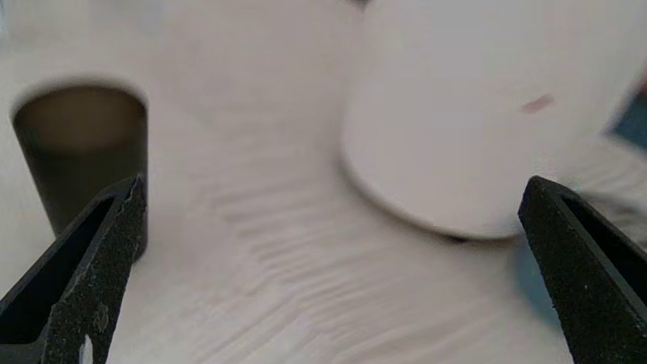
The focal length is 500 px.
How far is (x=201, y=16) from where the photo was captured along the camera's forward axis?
2.339 feet

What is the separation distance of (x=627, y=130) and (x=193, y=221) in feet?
3.869

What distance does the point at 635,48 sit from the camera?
0.312 m

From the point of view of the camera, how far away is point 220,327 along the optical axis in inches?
12.52

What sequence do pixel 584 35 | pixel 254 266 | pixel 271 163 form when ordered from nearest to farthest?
pixel 584 35 < pixel 254 266 < pixel 271 163

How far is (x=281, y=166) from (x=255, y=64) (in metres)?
0.208

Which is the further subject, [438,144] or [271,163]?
[271,163]

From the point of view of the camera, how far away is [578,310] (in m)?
0.100

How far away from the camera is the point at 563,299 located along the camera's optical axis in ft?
0.348

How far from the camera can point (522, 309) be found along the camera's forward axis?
1.247 ft

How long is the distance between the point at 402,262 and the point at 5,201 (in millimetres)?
315

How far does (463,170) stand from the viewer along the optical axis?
359 millimetres

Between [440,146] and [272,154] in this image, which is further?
[272,154]

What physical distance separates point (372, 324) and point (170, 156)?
239 millimetres

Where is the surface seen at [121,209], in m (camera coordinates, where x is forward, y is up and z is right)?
(0.110, -0.006, -0.046)

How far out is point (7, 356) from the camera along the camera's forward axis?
70 millimetres

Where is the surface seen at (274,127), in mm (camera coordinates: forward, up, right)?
(516, 55, -52)

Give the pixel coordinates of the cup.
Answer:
[82,146]
